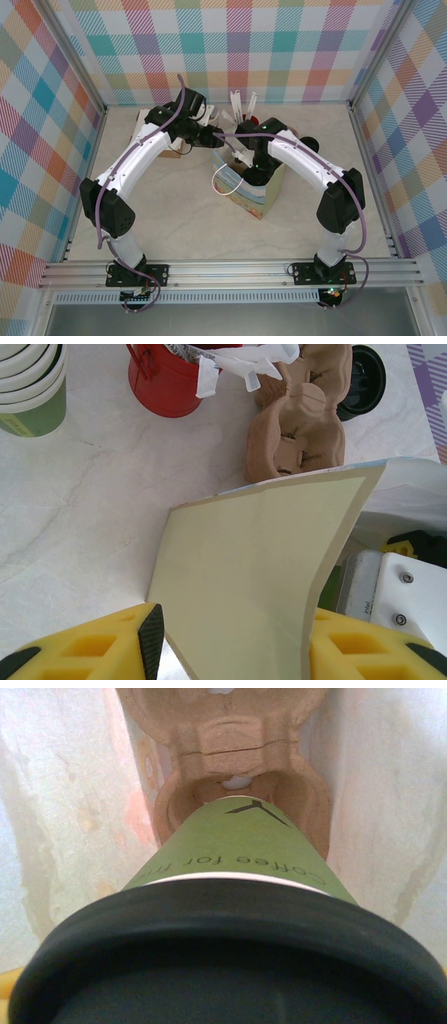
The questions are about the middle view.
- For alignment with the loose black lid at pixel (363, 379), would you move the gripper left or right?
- Aligning the TCP with the loose black lid at pixel (363, 379) requires a shift to the right.
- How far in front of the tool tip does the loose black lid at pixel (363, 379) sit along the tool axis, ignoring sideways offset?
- The fingertips would draw level with the loose black lid at pixel (363, 379) after a forward move of 15 in.
